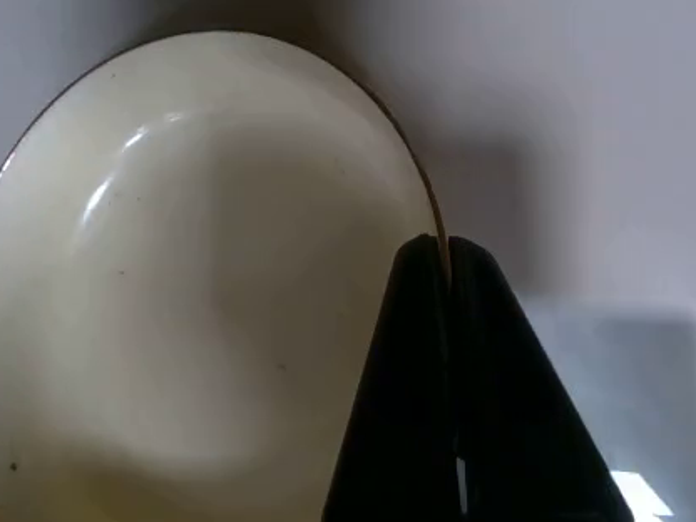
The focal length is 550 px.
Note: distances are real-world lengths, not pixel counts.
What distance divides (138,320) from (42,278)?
3.2 centimetres

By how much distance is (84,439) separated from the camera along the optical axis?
178mm

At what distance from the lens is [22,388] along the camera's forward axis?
17.7cm

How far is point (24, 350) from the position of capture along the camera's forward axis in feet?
0.589

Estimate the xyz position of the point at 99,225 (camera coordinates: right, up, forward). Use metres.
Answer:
(-0.079, 0.011, 0.184)

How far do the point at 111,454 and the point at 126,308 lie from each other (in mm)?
45

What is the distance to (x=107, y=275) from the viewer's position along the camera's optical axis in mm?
184

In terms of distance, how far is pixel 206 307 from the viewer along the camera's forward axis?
0.181m

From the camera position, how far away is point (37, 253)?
0.596 ft

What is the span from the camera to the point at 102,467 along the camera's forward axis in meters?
0.176

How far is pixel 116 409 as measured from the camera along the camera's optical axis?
180 mm

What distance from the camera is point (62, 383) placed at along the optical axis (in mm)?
180

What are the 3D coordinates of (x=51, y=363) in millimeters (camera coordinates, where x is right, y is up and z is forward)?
(-92, -32, 181)

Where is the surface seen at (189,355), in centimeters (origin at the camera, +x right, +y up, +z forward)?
(-5.0, -3.0, 18.1)
